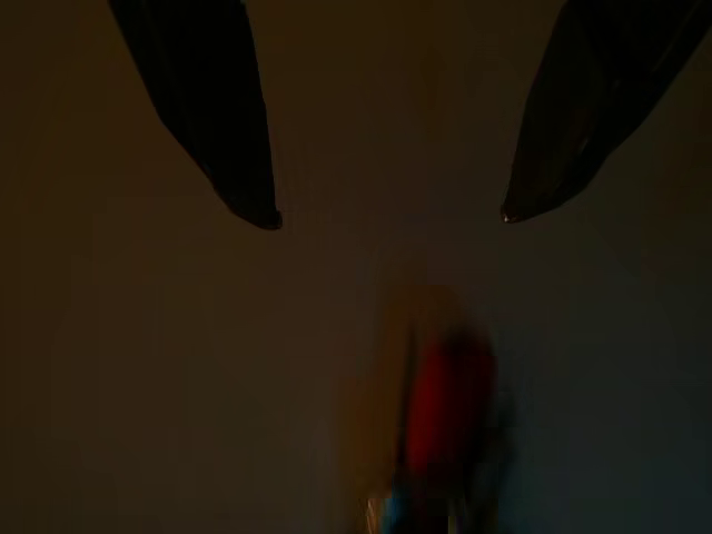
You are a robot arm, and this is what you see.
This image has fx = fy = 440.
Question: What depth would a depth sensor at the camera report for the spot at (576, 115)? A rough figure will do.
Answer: 0.07 m

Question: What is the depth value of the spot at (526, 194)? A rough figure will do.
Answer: 0.10 m

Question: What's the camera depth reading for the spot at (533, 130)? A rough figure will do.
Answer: 0.09 m

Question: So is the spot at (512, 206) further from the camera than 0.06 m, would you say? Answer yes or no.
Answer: Yes

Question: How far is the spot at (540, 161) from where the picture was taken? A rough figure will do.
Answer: 0.09 m

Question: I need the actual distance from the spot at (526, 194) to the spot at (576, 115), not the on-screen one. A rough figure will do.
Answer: 0.02 m

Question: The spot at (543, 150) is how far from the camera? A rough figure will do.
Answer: 0.08 m

